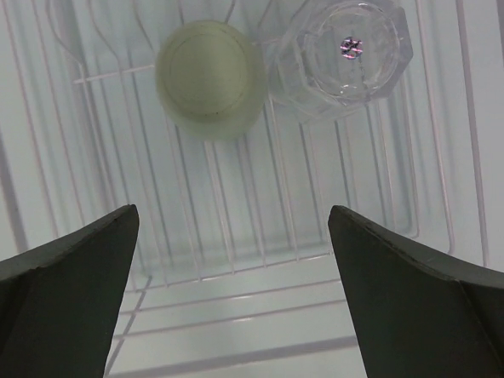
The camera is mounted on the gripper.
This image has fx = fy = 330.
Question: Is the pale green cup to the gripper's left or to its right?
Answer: left

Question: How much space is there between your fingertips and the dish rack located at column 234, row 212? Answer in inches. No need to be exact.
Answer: 6 inches

